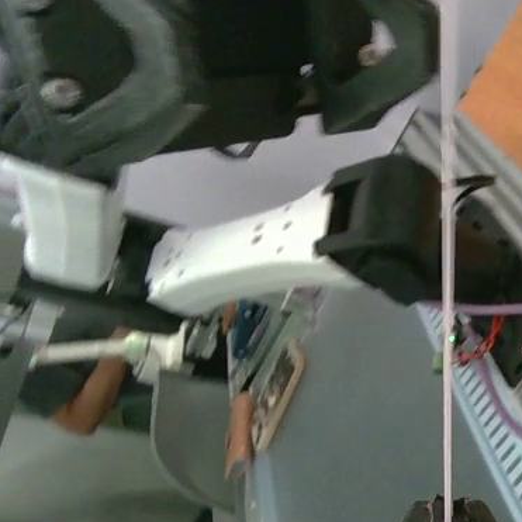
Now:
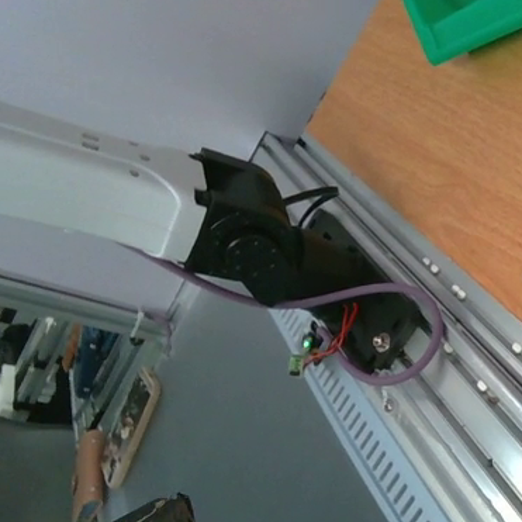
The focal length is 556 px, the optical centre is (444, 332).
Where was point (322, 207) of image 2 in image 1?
[473, 194]
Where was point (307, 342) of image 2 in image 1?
[452, 337]
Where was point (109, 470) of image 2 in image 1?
[256, 433]
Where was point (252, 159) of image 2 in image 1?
[400, 141]
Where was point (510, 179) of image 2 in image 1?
out of view
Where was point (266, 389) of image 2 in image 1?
[405, 378]
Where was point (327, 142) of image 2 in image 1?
[481, 122]
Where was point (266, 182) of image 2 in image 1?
[421, 171]
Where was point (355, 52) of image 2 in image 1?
[517, 22]
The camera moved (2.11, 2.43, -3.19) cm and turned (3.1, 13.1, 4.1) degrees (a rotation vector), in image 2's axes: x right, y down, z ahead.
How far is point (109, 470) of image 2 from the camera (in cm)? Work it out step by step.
Match in image 1: (256, 433)
Lens distortion: too large to triangulate
Estimated depth: about 72.7 cm
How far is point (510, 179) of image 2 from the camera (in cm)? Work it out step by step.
Match in image 1: out of view, so can't triangulate
Estimated depth: about 39.6 cm
